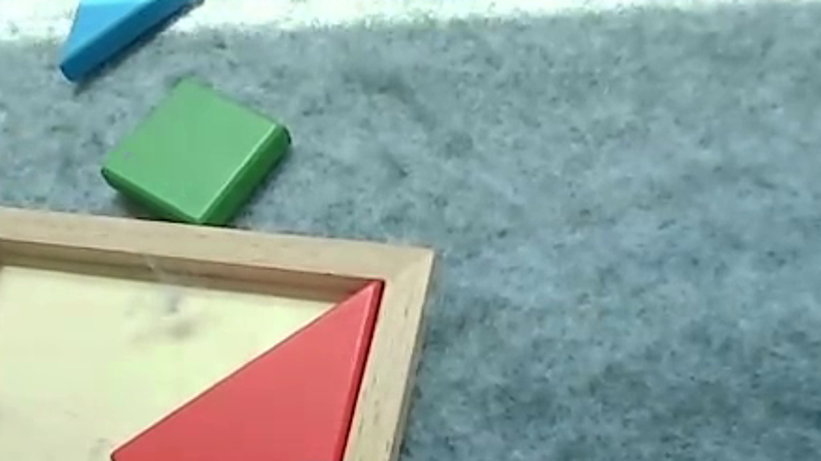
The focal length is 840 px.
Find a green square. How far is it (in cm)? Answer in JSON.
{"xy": [197, 150], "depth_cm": 21.1}
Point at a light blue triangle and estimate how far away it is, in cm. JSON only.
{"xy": [126, 19], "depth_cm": 23.8}
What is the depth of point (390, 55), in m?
0.228
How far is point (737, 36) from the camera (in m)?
0.212
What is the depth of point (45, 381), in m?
0.195
